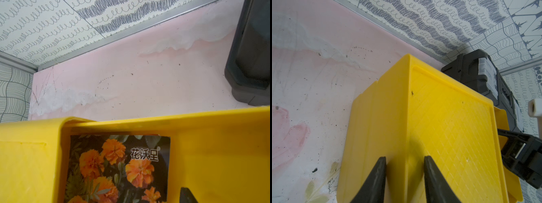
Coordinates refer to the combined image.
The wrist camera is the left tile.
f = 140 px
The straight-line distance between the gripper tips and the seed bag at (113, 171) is 4.6cm.
